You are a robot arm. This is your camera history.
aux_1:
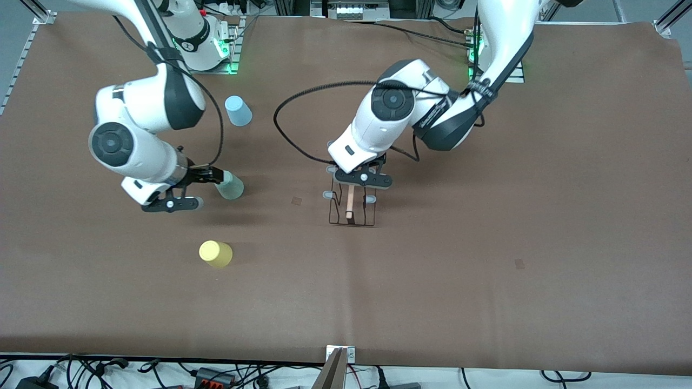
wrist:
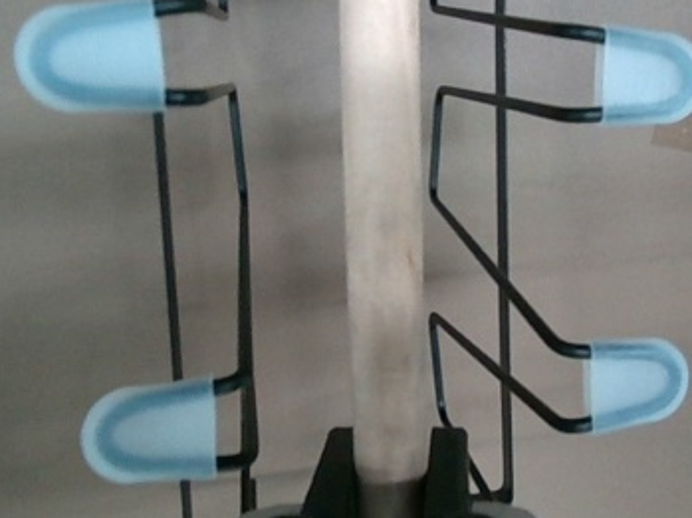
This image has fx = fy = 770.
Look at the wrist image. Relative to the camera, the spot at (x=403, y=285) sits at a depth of 131 mm.
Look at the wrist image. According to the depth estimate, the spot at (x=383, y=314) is 132 mm from the camera.
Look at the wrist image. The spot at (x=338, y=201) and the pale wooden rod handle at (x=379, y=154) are 232 mm apart.
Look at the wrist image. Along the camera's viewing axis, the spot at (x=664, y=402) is 164 mm out.
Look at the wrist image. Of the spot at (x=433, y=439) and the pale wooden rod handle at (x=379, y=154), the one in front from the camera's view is the pale wooden rod handle at (x=379, y=154).
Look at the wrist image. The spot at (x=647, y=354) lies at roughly 164 mm from the camera.
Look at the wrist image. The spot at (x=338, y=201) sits 358 mm from the camera.
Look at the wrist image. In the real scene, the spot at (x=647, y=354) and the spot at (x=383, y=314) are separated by 69 mm, point to point.
